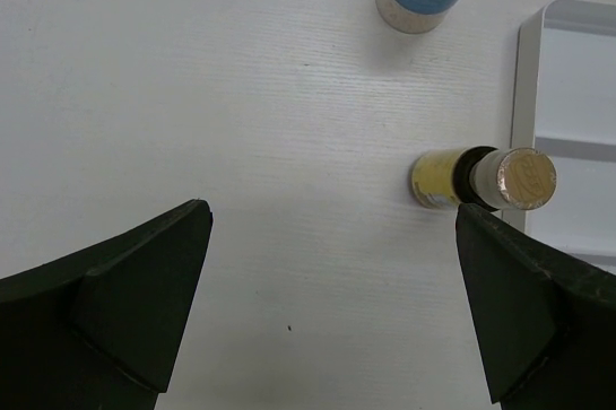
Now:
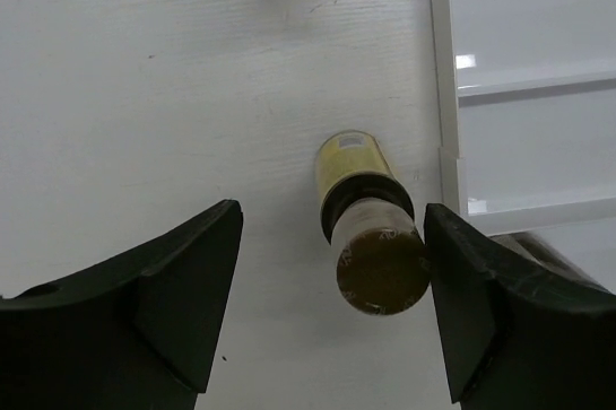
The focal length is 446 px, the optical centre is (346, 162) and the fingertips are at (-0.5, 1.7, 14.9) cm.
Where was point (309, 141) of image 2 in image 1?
[407, 153]
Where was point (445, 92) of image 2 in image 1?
[519, 137]
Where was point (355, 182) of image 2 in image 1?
[475, 151]
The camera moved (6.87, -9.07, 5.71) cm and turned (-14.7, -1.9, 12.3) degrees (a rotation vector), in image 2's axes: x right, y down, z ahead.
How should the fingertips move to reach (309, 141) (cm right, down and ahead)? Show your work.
Same point in image 1: (407, 153)
Lens distortion: small
Corrected for the turn = (407, 153) rotated by (14.7, 1.9, -12.3) degrees = (409, 20)
Parallax in y = 20 − 141 = -121 px
Pixels from centre = 20 − 162 = -142 px
Depth = (focal length × move down − pixels from centre × move ahead) ÷ parallax = (446 × (-9.07) − (-142) × 5.71) ÷ (-121) = (-4045.22 − (-810.82)) ÷ (-121) = -3234.4 ÷ (-121) = 26.7 cm
Right of the camera = (x − centre x) × depth ÷ focal length = (309 − 346) × 26.7 ÷ 446 = -2.2 cm
Down from the camera = (y − centre y) × depth ÷ focal length = (141 − 162) × 26.7 ÷ 446 = -1.3 cm
From the fingertips = (right, down, depth) − fingertips = (-2.2, -1.3, 26.7) − (-0.5, 1.7, 14.9) = (-1.7, -3.0, 11.8) cm
Would the fingertips close on that exact spot? no
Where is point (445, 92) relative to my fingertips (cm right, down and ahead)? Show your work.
Same point in image 1: (519, 137)
Lens distortion: small
Corrected for the turn = (519, 137) rotated by (14.7, 1.9, -12.3) degrees = (524, -24)
Parallax in y = -24 − 92 = -116 px
Pixels from centre = -24 − 162 = -186 px
Depth = (focal length × move down − pixels from centre × move ahead) ÷ parallax = (446 × (-9.07) − (-186) × 5.71) ÷ (-116) = (-4045.22 − (-1062.06)) ÷ (-116) = -2983.16 ÷ (-116) = 25.7 cm
Right of the camera = (x − centre x) × depth ÷ focal length = (445 − 346) × 25.7 ÷ 446 = 5.7 cm
Down from the camera = (y − centre y) × depth ÷ focal length = (92 − 162) × 25.7 ÷ 446 = -4.0 cm
From the fingertips = (right, down, depth) − fingertips = (5.7, -4.0, 25.7) − (-0.5, 1.7, 14.9) = (6.2, -5.7, 10.8) cm
Would the fingertips close on that exact spot? no
